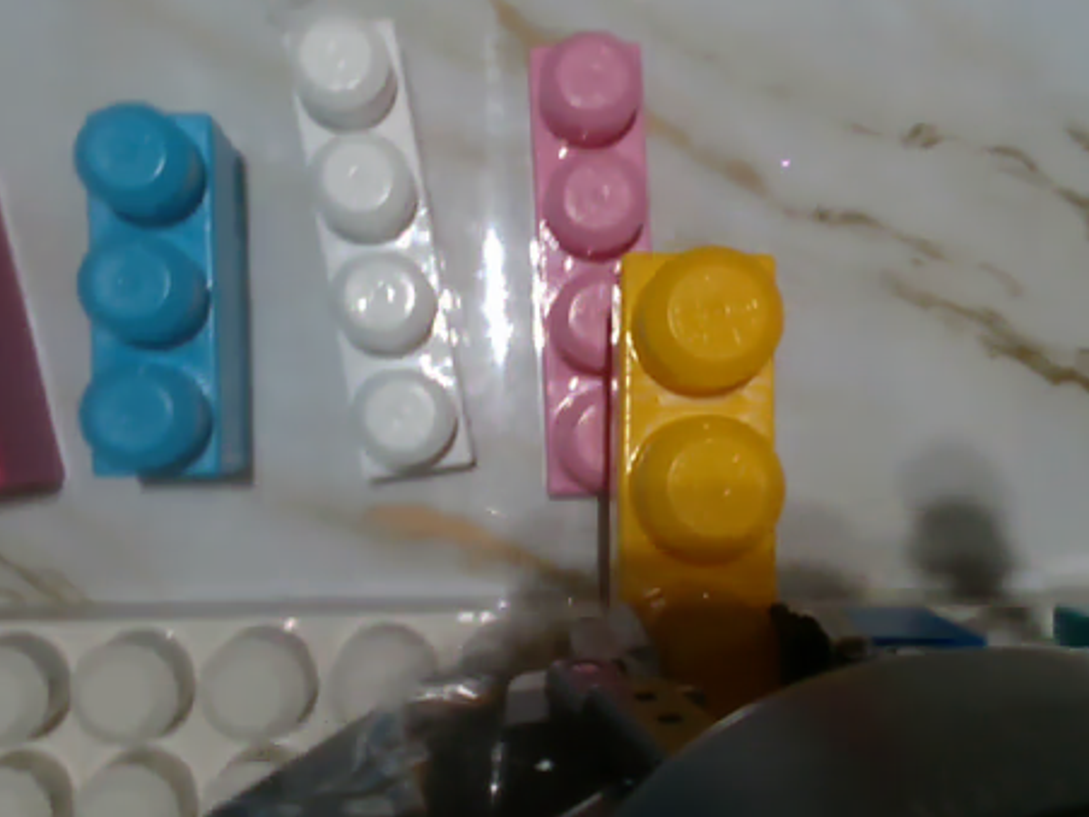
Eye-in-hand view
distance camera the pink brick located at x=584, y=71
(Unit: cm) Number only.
28
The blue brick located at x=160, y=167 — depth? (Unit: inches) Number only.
10
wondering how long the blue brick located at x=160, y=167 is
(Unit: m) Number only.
0.09
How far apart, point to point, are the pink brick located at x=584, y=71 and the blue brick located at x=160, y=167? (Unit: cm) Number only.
11
